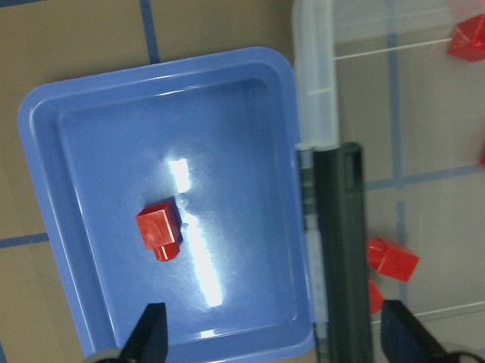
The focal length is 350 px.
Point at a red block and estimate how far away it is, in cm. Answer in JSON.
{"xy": [157, 221], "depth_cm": 34.5}
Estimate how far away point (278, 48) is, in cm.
35.6
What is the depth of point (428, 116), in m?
0.390
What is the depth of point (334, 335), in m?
0.180
